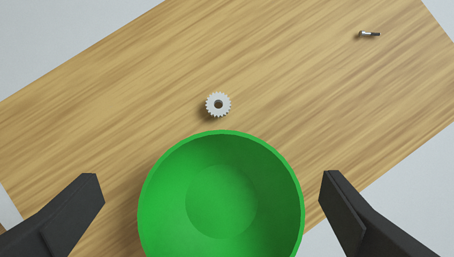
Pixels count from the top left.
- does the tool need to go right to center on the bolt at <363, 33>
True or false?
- true
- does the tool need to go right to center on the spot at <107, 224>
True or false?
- false
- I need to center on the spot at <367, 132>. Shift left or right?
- right
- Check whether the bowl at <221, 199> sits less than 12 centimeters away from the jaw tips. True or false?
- true
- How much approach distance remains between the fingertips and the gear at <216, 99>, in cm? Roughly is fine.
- 9 centimeters
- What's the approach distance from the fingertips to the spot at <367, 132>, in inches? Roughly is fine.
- 4 inches
